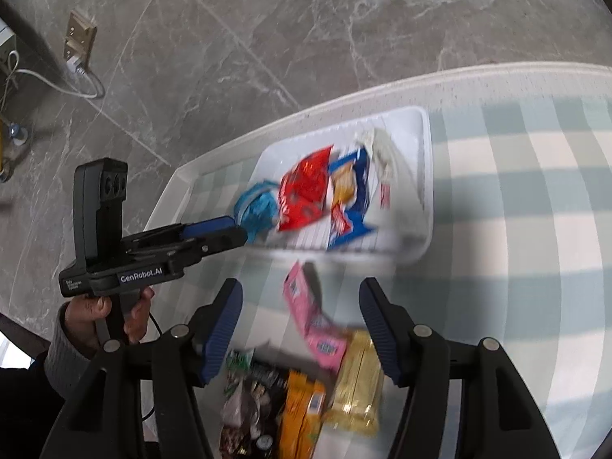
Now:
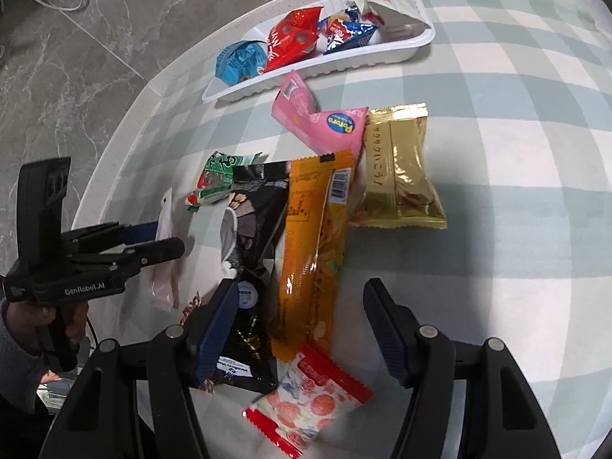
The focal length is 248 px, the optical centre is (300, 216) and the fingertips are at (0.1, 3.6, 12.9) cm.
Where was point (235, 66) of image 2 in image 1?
[251, 220]
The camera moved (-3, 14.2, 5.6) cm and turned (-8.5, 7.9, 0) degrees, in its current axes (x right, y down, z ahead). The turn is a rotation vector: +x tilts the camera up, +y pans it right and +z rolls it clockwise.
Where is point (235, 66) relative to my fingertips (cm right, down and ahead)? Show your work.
In image 1: (251, 220)
Lens distortion: too large to triangulate
Depth: about 25.4 cm
Right of the camera: about -7.8 cm
Down from the camera: about -18.1 cm
From the fingertips = (right, down, depth) - fingertips = (-7.8, -18.1, 25.4) - (0.1, 3.6, 12.9) = (-7.9, -21.7, 12.5) cm
Between the fingers? no
